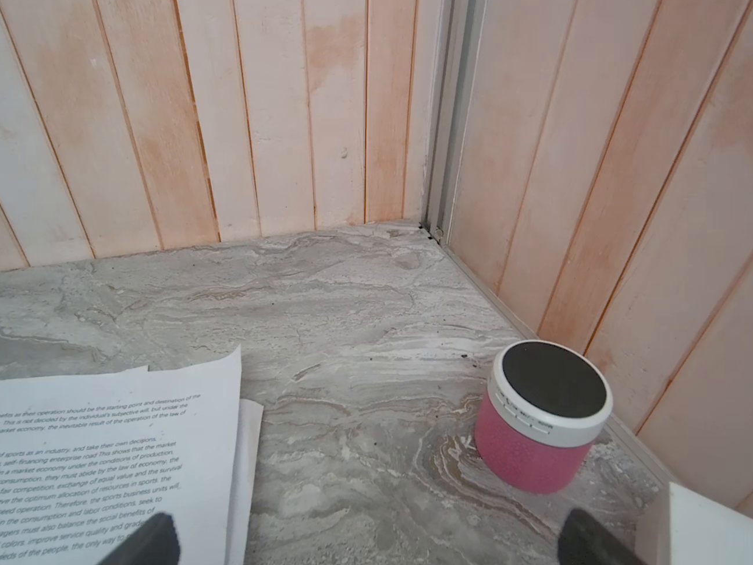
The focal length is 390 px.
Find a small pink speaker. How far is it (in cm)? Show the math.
Position in the image: (547, 403)
Endpoints: (500, 478), (573, 350)
Apparent size = √((573 - 500)² + (478 - 350)²) = 147 px
True size ≈ 8.0 cm
Depth = focal length · true size / apparent size = 390 · 8.0 / 147 = 21.2 cm
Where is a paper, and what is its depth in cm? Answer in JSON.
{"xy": [31, 469], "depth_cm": 22.7}
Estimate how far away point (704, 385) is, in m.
0.263
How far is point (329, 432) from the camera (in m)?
0.252
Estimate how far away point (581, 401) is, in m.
0.199
